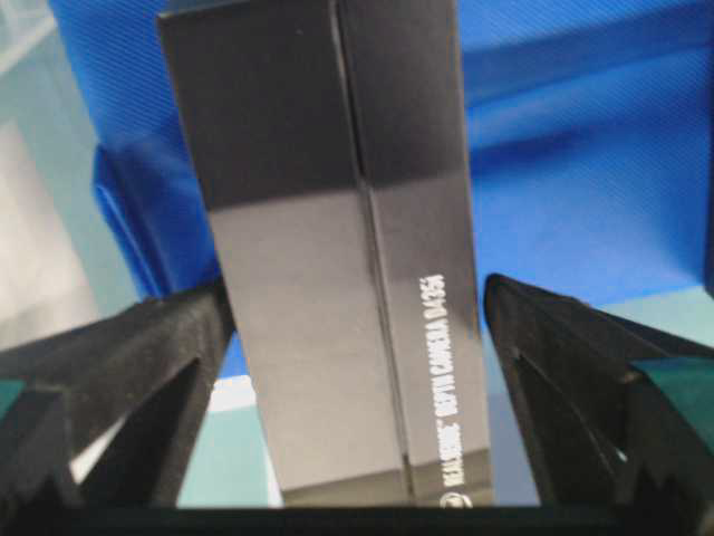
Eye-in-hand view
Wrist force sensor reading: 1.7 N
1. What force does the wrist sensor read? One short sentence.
The wrist force sensor reads 1.7 N.
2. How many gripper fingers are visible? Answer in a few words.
Two gripper fingers.
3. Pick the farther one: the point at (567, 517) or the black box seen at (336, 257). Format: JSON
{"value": "black box seen at (336, 257)"}
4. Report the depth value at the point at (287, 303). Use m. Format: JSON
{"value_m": 0.143}
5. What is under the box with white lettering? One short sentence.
A blue fabric item is under the box.
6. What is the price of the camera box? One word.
Unknown
